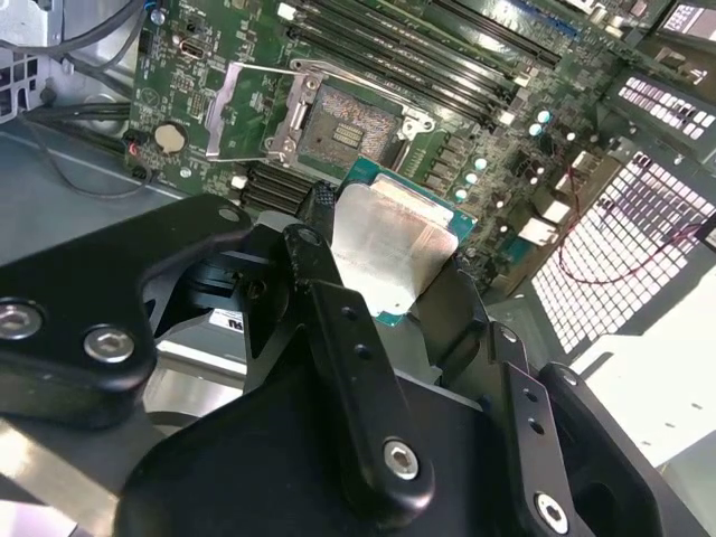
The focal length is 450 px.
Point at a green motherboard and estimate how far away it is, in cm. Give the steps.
Pixel: (471, 97)
Endpoints: (146, 25), (572, 159)
Size in the image = √((572 - 146)² + (159 - 25)²) = 447 px
Real size ≈ 29.0 cm
Distance from the camera = focal length × real size / size in the image = 450 × 29.0 / 447 = 29.2 cm
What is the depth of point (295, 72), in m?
0.280
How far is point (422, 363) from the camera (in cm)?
30.5
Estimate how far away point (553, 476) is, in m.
0.072
